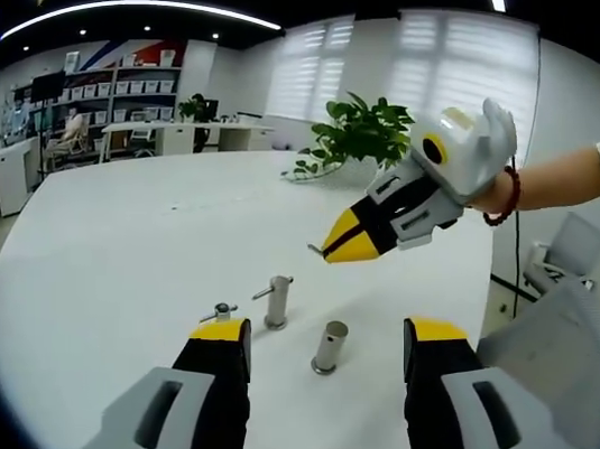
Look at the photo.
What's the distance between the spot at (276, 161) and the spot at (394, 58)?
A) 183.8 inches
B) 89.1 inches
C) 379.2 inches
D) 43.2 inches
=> B) 89.1 inches
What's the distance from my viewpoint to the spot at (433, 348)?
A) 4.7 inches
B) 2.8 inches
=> B) 2.8 inches
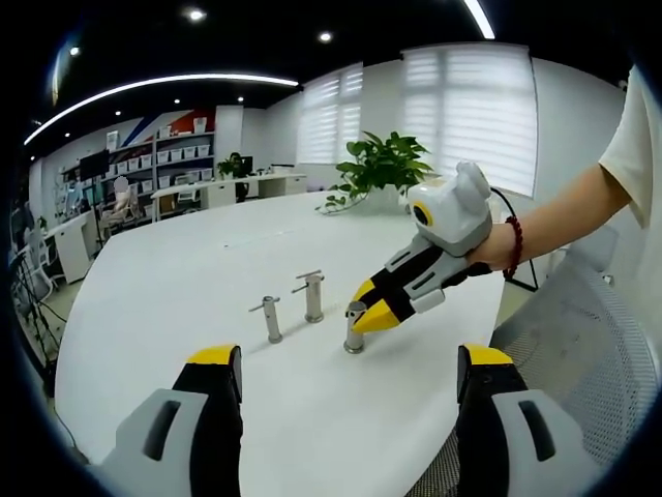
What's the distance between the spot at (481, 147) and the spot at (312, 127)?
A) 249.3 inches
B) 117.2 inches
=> B) 117.2 inches
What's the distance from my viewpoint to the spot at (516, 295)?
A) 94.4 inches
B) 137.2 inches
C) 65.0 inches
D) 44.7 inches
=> C) 65.0 inches
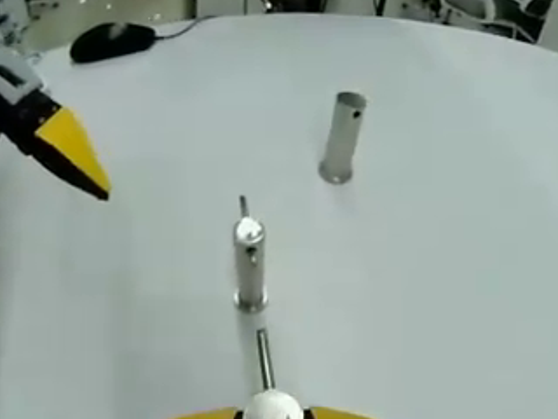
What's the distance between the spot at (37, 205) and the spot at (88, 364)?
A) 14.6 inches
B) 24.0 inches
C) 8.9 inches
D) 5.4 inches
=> D) 5.4 inches
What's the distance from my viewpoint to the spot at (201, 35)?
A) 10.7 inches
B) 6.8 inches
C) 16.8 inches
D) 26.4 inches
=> C) 16.8 inches
